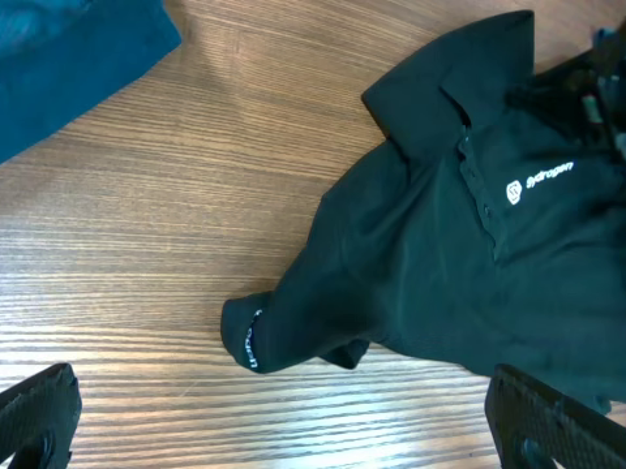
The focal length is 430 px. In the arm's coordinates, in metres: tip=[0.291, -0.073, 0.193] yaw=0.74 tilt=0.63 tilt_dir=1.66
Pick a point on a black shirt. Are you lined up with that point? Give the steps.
Black shirt: pixel (487, 259)
Where the gripper would land, going straight down: (158, 293)
Gap right in the image ≈ 0.295 m
Gap up in the image ≈ 0.023 m
Image right, in the arm's axes = (cos(yaw), sin(yaw)) = (cos(0.74), sin(0.74)) = (0.738, 0.674)
Image up, in the arm's axes = (-sin(yaw), cos(yaw)) = (-0.674, 0.738)
Move = gap right × image right + gap up × image up = 0.295 × (0.738, 0.674) + 0.023 × (-0.674, 0.738) = (0.202, 0.216) m
Target = tip + move = (0.291, -0.073) + (0.202, 0.216) = (0.493, 0.143) m
Length of the move = √(0.202² + 0.216²) = 0.296 m
Lined up (within 0.02 m)? 0.296 ≥ 0.02, so no
